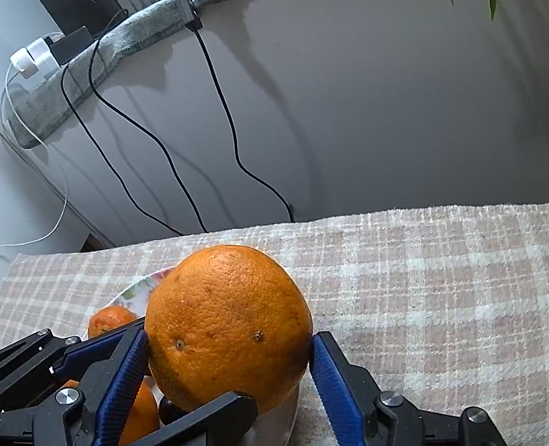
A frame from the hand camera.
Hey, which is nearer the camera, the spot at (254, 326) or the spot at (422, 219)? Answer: spot at (254, 326)
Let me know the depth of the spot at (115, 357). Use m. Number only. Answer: 0.084
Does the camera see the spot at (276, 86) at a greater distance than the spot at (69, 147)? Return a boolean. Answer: False
